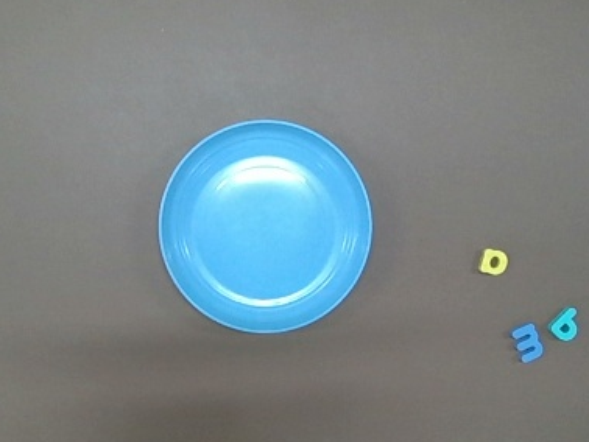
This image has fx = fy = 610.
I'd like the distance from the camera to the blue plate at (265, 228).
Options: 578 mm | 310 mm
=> 578 mm
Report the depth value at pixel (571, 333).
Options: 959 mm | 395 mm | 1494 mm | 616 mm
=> 616 mm
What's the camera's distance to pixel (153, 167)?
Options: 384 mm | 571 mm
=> 571 mm
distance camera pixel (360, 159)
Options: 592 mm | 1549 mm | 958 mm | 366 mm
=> 592 mm
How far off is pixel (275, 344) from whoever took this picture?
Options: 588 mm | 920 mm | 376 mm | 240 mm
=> 588 mm
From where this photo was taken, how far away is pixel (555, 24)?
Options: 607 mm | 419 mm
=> 607 mm
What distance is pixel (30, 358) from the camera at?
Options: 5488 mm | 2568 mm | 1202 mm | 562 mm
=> 562 mm
